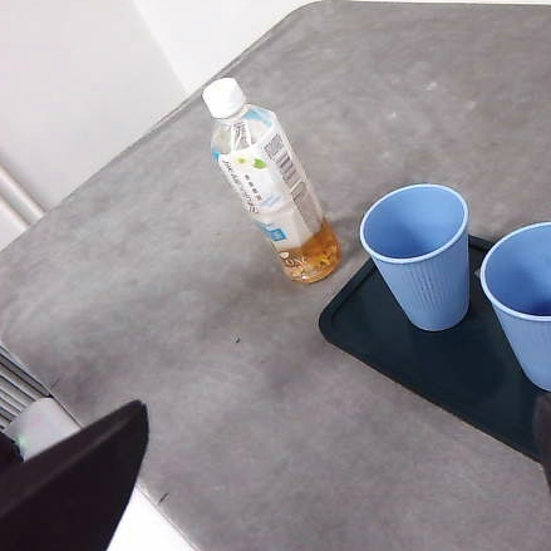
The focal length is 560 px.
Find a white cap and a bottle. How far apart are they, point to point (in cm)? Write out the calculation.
White cap: pixel (224, 97), depth ≈ 45.1 cm
Bottle: pixel (251, 151), depth ≈ 46.8 cm
Offset in the image plane ≈ 4.3 cm
Depth offset = 46.8 - 45.1 = 1.7 cm
Straight-line distance = √(offset in the image plane² + depth offset²) = √(4.3² + 1.7²) = 4.6 cm
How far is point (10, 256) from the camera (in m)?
0.814
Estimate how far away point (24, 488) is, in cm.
8.5
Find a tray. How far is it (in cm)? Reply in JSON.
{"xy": [463, 367], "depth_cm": 45.5}
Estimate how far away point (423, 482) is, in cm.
41.2
